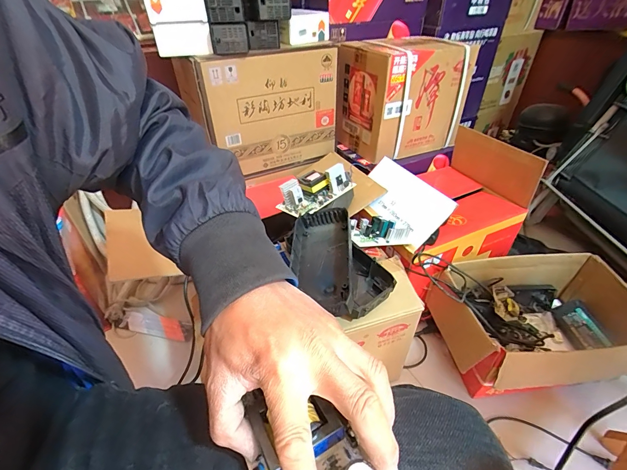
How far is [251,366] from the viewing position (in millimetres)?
203

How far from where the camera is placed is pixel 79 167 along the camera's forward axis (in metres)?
0.25

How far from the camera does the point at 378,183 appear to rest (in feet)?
2.79

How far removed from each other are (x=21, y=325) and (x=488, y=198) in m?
0.98

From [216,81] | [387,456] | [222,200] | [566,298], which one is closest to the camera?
[387,456]

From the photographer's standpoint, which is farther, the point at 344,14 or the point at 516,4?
the point at 516,4

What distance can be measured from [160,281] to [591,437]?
1138 mm

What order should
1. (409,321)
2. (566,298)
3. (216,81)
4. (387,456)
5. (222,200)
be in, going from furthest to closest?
(566,298), (216,81), (409,321), (222,200), (387,456)

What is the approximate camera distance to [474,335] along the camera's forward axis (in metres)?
0.66

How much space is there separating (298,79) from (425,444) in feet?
2.69

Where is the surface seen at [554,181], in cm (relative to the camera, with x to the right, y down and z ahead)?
(75.8, -16.9, 100.5)

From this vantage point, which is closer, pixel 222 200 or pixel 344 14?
pixel 222 200

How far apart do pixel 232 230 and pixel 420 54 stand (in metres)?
0.77

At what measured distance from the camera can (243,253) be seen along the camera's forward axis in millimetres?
251

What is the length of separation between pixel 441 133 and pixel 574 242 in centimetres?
59.1

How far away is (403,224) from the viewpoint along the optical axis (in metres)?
0.76

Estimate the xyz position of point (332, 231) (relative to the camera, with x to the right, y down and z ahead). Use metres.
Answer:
(0.037, -0.007, 0.615)

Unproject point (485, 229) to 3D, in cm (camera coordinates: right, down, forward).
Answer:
(42.4, -1.4, 78.8)

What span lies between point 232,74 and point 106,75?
0.55 meters

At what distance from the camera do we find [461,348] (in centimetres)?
69.0

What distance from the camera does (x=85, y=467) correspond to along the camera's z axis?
25.0 cm

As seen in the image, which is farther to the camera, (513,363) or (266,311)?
(513,363)

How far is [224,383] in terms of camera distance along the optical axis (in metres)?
0.21
